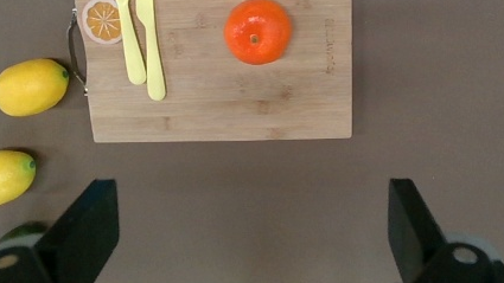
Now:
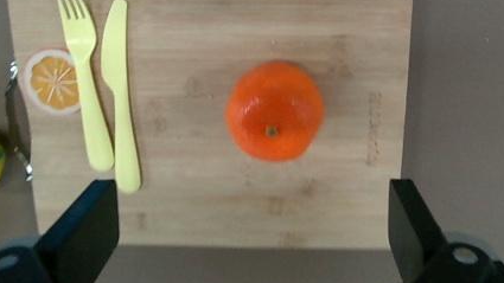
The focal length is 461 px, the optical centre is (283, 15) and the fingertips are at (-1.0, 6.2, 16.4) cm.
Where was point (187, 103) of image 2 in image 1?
[197, 32]
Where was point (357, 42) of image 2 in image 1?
out of view
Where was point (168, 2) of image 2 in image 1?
out of view
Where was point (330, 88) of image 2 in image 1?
[297, 17]
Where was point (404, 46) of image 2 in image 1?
out of view
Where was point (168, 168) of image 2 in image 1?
[185, 82]
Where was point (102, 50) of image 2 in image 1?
out of view
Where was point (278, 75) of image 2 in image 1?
[259, 4]
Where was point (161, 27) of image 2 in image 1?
out of view
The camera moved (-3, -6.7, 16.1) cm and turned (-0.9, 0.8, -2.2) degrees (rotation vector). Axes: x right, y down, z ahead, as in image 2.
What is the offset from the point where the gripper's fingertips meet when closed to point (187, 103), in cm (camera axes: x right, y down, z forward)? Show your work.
In image 1: (197, 32)
Lens distortion: small
Corrected for the turn = (197, 32) rotated by (0.9, -0.8, 2.2) degrees = (190, 21)
Disparity in y = 21 − 103 = -82 px
Pixels from centre = 21 − 15 = 6 px
Depth = (focal length × move down − pixels from centre × move ahead) / disparity = (461 × (-6.7) − 6 × 16.1) / (-82) = (-3088.7 − 96.6) / (-82) = -3185.3 / (-82) = 38.8 cm
Right of the camera = (x − centre x) × depth / focal length = (187 − 283) × 38.8 / 461 = -8.1 cm
Down from the camera = (y − centre y) × depth / focal length = (103 − 15) × 38.8 / 461 = 7.4 cm
From the fingertips = (right, down, depth) − fingertips = (-8.1, 7.4, 38.8) − (-1.0, 6.2, 16.4) = (-7.1, 1.2, 22.4) cm
Between the fingers? no
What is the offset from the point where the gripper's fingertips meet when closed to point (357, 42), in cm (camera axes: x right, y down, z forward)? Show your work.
In image 1: out of view, so can't triangulate
Depth by eye ≈ 37.4 cm
Right of the camera = (x − centre x) × depth / focal length = (357 − 283) × 37.4 / 461 = 6.0 cm
Down from the camera = (y − centre y) × depth / focal length = (42 − 15) × 37.4 / 461 = 2.2 cm
From the fingertips = (right, down, depth) − fingertips = (6.0, 2.2, 37.4) − (-1.0, 6.2, 16.4) = (7.0, -4.0, 21.0) cm
Between the fingers? no
